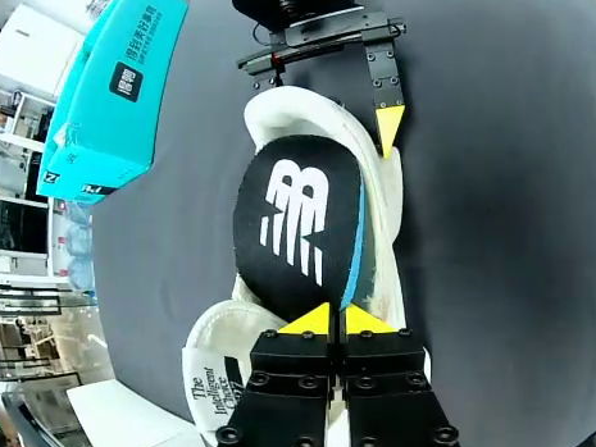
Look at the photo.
Camera distance of the black insole at (296, 222)? Tell me briefly.
Answer: Maybe 4.9 inches.
Depth order question: does the surface at (418, 227) come after the surface at (308, 76) going away from the camera? Yes or no?
Answer: No
Tell me the distance from the viewpoint to the surface at (526, 130). Tell me briefly.
Answer: Close to 5.9 inches.
what depth is the surface at (287, 276) at
Tell me briefly.
Answer: It's roughly 5.1 inches from the lens.
Give the depth of the surface at (305, 286) relative to the camera. Tell me briefly.
Answer: The camera is 4.9 inches from the surface at (305, 286).
How far is the surface at (471, 302) from where the picture was taken? Tell me briefly.
Answer: The depth is 6.6 inches.
I want to know how far the surface at (177, 130) is from the camera. Tell me briefly.
Answer: It's about 13.5 inches away.
